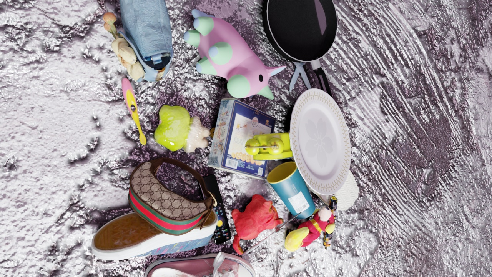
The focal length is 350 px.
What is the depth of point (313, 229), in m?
0.80
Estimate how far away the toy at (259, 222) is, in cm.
75.8
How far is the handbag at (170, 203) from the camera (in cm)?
67.3
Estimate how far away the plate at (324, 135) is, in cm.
80.3
